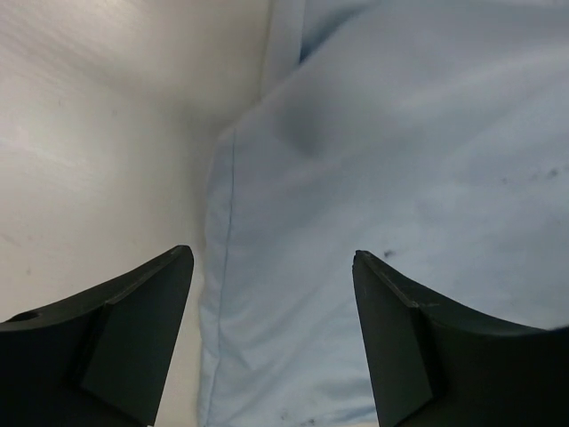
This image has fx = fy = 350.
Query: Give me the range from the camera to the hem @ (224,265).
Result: 0.235 m
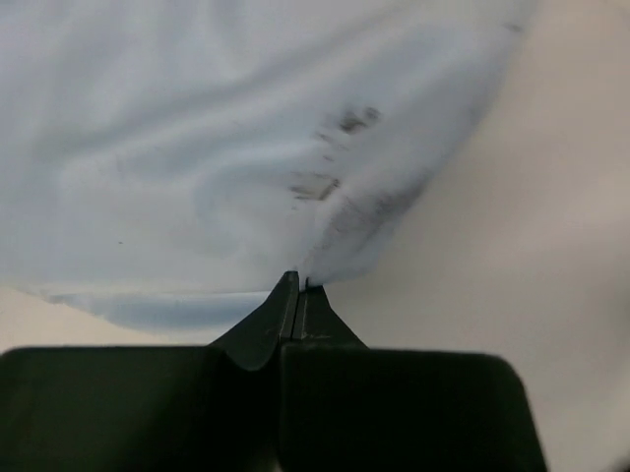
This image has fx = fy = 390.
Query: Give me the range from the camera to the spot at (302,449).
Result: 0.029 m
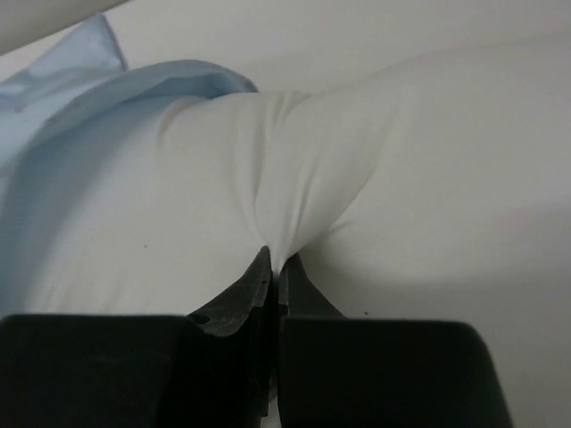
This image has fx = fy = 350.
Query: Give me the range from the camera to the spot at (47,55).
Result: 0.505 m
